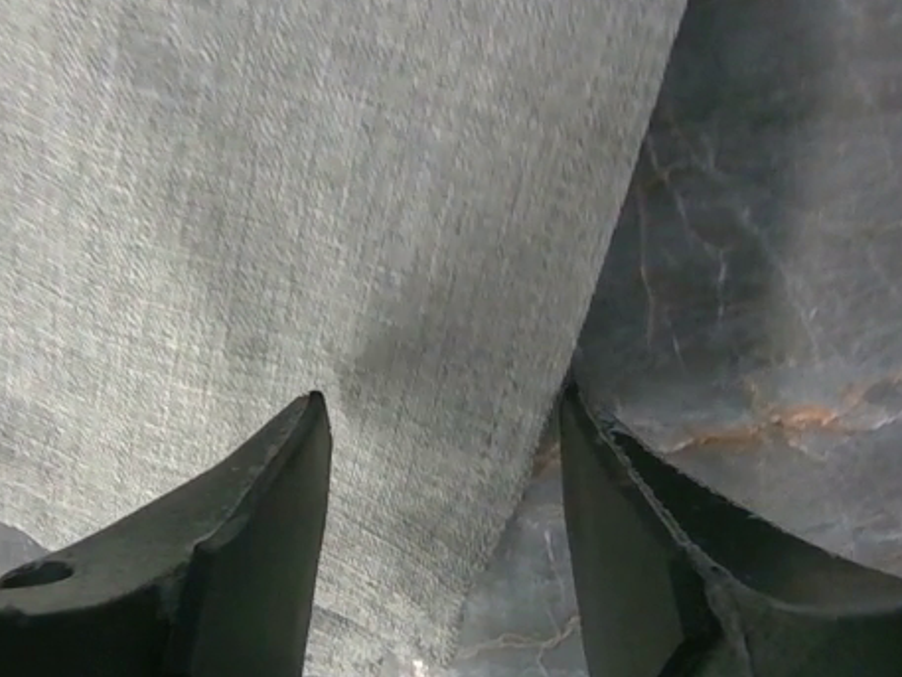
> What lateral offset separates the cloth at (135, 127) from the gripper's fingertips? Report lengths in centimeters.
Left by 5.5 cm
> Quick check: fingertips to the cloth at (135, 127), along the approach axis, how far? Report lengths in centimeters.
4.0 cm
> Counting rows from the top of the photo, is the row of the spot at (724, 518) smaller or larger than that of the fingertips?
Larger
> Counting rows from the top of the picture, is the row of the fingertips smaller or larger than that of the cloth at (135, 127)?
Larger
